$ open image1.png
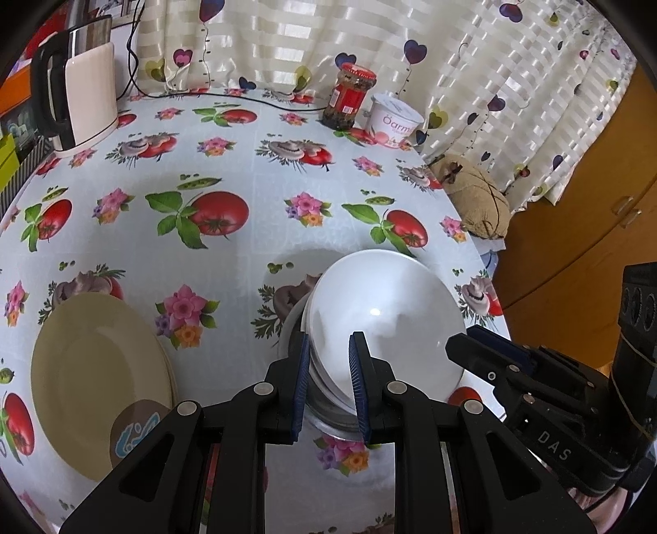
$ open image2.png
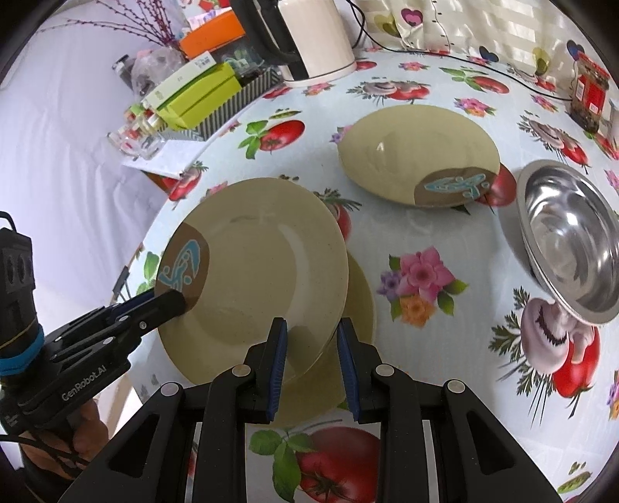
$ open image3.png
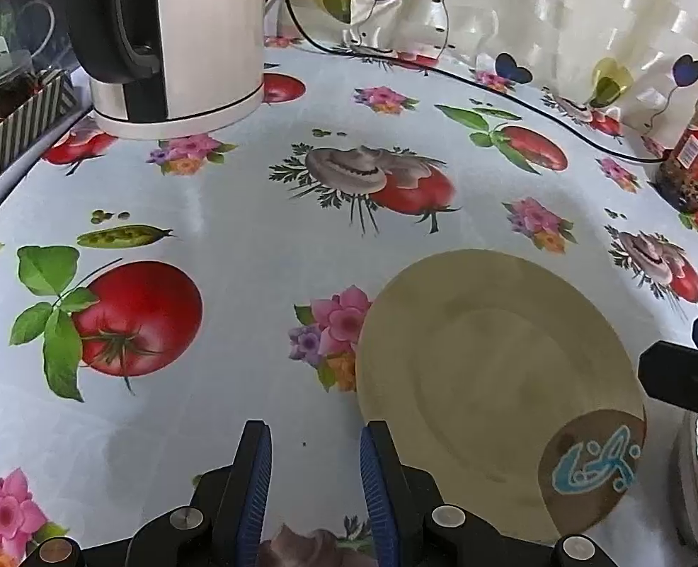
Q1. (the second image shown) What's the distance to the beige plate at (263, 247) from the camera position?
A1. around 6.3 inches

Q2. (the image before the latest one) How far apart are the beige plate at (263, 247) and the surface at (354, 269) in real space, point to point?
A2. around 2.5 inches

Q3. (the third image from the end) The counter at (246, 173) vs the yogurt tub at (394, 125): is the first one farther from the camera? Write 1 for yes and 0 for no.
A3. 0

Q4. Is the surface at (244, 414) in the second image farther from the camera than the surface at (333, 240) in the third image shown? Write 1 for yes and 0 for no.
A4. 0

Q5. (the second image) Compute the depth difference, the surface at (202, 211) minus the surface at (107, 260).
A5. around -25.3 inches

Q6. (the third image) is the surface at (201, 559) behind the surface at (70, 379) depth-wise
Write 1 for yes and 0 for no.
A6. 0

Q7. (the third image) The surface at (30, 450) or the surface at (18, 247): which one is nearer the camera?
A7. the surface at (30, 450)

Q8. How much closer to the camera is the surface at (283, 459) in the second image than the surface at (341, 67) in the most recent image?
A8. 10.9 inches

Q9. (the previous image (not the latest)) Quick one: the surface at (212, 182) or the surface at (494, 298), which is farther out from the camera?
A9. the surface at (212, 182)

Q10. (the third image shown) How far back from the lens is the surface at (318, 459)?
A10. around 6.4 inches

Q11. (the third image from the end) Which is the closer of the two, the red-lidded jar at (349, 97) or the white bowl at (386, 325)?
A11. the white bowl

